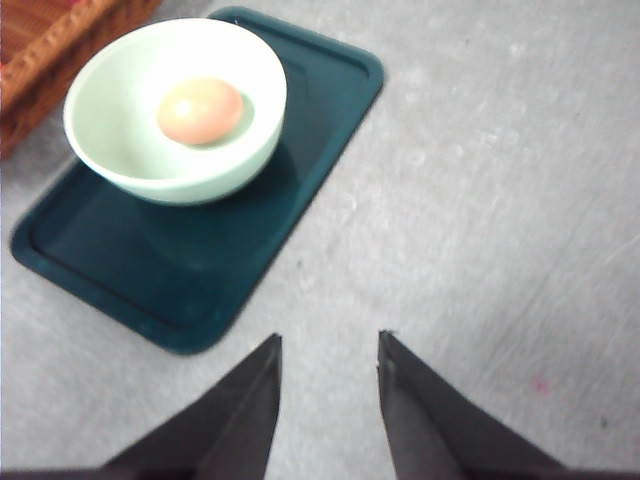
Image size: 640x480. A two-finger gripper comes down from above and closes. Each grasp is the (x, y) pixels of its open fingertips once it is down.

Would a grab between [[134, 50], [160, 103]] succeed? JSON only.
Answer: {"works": true}

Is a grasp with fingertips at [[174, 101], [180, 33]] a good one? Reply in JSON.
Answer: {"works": true}

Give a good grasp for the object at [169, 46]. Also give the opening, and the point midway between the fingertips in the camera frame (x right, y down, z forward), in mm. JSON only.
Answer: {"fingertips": [[218, 103], [301, 68]], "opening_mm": 65, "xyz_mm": [-48, -109, 324]}

